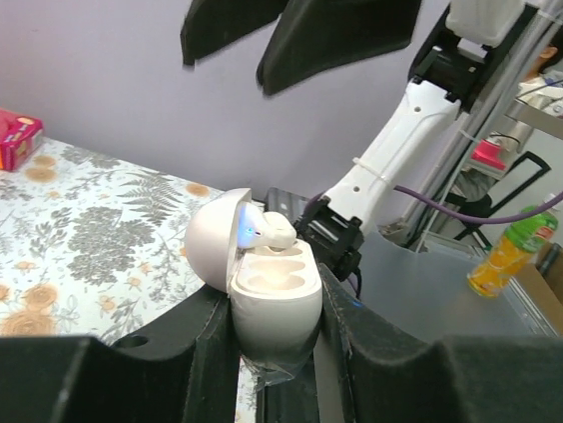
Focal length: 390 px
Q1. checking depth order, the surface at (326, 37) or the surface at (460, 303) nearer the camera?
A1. The surface at (326, 37).

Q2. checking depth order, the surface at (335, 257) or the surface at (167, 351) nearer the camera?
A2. The surface at (167, 351) is closest.

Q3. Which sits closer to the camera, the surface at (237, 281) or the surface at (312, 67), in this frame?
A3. That would be the surface at (237, 281).

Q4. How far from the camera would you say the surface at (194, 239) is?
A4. About 0.098m from the camera.

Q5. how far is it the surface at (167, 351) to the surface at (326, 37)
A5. About 0.123m, straight-line.

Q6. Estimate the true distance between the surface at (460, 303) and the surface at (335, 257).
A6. It's about 0.376m.

